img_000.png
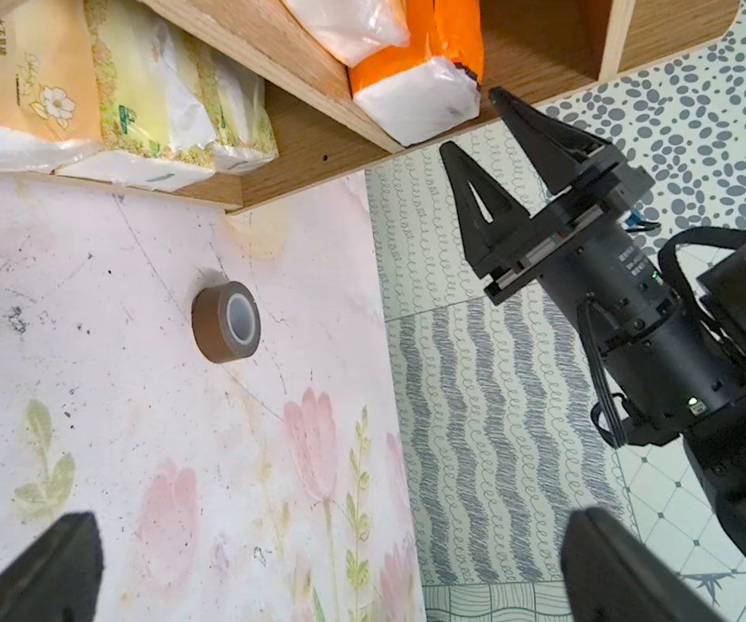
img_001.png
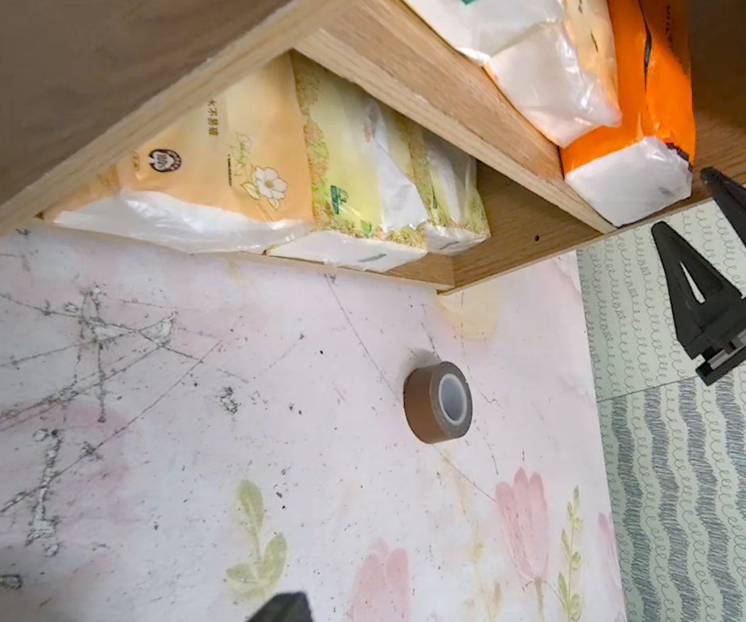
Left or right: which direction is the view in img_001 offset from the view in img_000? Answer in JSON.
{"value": "left"}
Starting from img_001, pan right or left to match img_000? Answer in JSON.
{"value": "right"}
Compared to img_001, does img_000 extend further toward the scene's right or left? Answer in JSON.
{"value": "right"}
